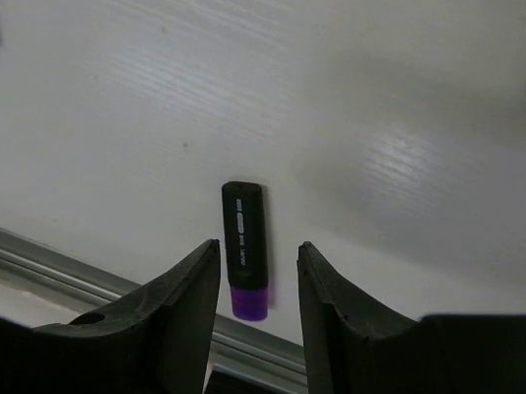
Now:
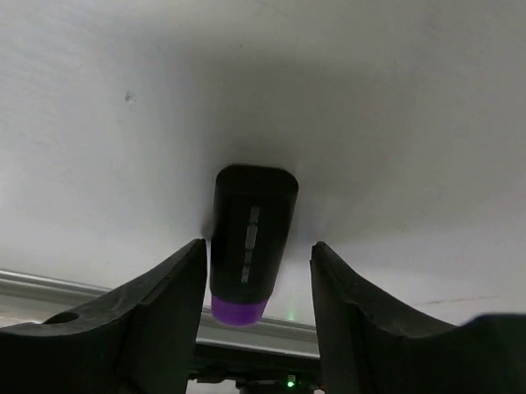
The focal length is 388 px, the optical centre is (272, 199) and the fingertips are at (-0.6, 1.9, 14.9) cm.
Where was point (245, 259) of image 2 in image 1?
[240, 242]
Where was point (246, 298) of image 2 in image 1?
[248, 282]
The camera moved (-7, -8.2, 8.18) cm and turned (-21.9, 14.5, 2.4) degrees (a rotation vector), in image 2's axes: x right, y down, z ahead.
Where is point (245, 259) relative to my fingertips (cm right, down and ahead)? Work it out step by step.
Same point in image 1: (240, 242)
Lens distortion: small
Corrected for the turn = (240, 242) rotated by (21.9, -14.5, -2.4) degrees = (131, 92)
Disparity in y = 92 - 259 = -167 px
Pixels from centre = 92 - 199 = -107 px
Depth = (focal length * move down - pixels from centre * move ahead) / disparity = (388 * (-8.2) - (-107) * 8.18) / (-167) = (-3181.6 - (-875.26)) / (-167) = -2306.34 / (-167) = 13.8 cm
Right of the camera = (x - centre x) * depth / focal length = (245 - 272) * 13.8 / 388 = -1.0 cm
Down from the camera = (y - centre y) * depth / focal length = (259 - 199) * 13.8 / 388 = 2.1 cm
From the fingertips = (right, down, depth) - fingertips = (-1.0, 2.1, 13.8) - (-0.6, 1.9, 14.9) = (-0.4, 0.2, -1.1) cm
Between the fingers? yes
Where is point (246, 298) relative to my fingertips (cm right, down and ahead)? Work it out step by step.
Same point in image 1: (248, 282)
Lens distortion: small
Corrected for the turn = (248, 282) rotated by (21.9, -14.5, -2.4) degrees = (146, 135)
Disparity in y = 135 - 298 = -163 px
Pixels from centre = 135 - 199 = -64 px
Depth = (focal length * move down - pixels from centre * move ahead) / disparity = (388 * (-8.2) - (-64) * 8.18) / (-163) = (-3181.6 - (-523.52)) / (-163) = -2658.08 / (-163) = 16.3 cm
Right of the camera = (x - centre x) * depth / focal length = (246 - 272) * 16.3 / 388 = -1.1 cm
Down from the camera = (y - centre y) * depth / focal length = (298 - 199) * 16.3 / 388 = 4.2 cm
From the fingertips = (right, down, depth) - fingertips = (-1.1, 4.2, 16.3) - (-0.6, 1.9, 14.9) = (-0.5, 2.3, 1.4) cm
Between the fingers? no
